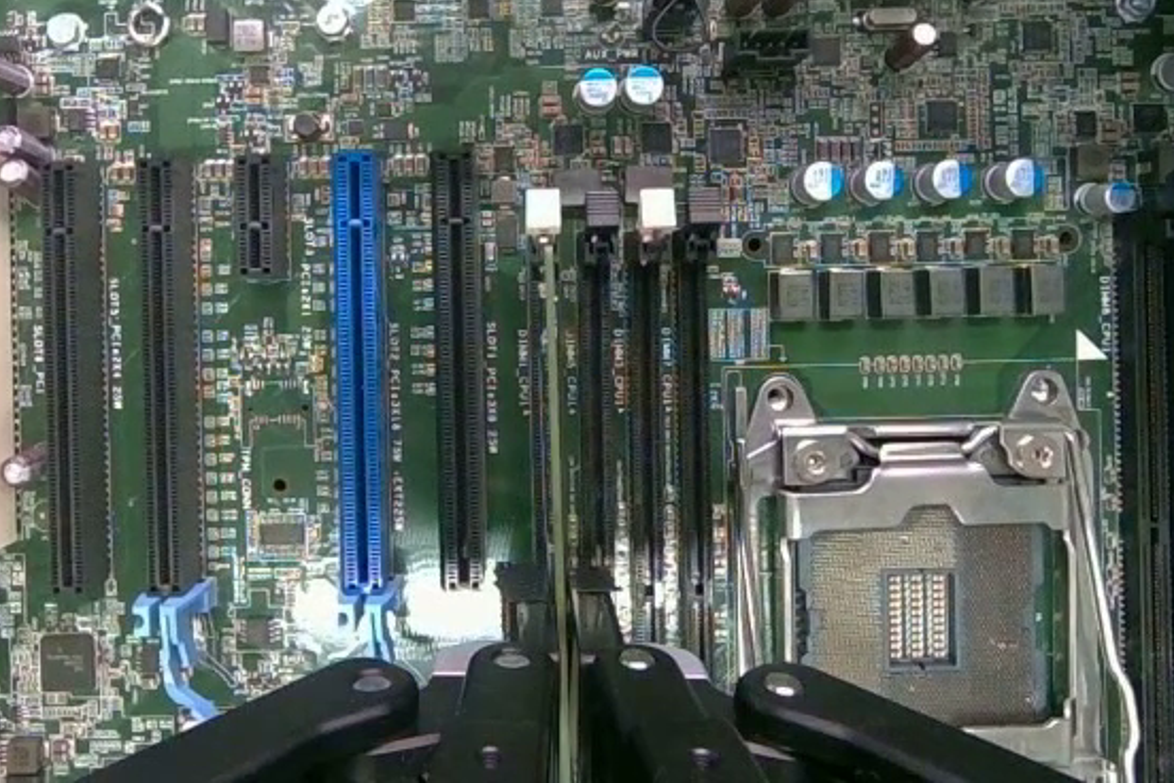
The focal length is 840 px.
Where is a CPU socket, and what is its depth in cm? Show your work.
Pixel: (919, 592)
Opposite edges: (737, 579), (1101, 573)
Apparent size = sqrt((1101 - 737)**2 + (579 - 573)**2) = 364 px
True size ~ 7.5 cm
Distance = focal length * true size / apparent size = 840 * 7.5 / 364 = 17.3 cm
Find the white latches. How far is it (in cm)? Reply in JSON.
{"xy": [545, 211], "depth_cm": 16.1}
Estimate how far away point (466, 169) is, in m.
0.172
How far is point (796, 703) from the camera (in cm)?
8.9
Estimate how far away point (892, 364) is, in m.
0.177
